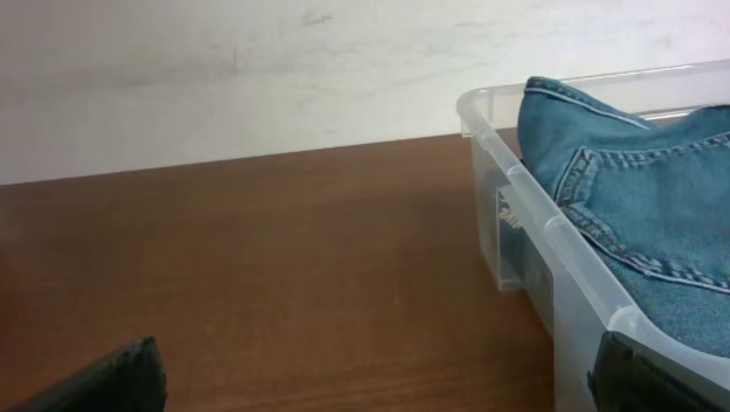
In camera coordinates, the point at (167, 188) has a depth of 0.580 m.
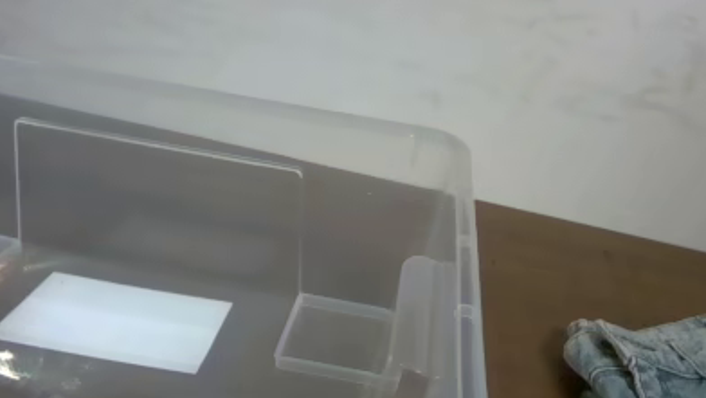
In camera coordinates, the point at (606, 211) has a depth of 0.603 m.
